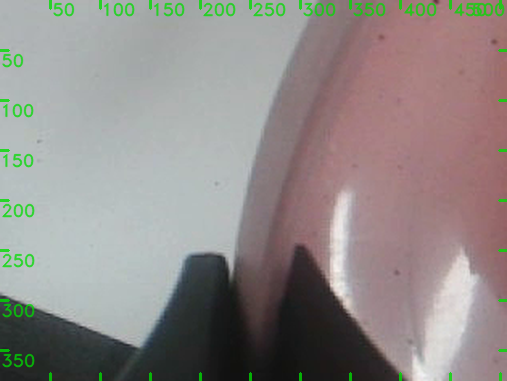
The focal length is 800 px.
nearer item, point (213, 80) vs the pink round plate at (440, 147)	pink round plate at (440, 147)
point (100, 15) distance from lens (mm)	253
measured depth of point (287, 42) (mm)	286
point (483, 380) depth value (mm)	153
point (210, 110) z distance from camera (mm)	281
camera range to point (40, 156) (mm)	260
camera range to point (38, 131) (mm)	257
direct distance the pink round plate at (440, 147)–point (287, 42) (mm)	156
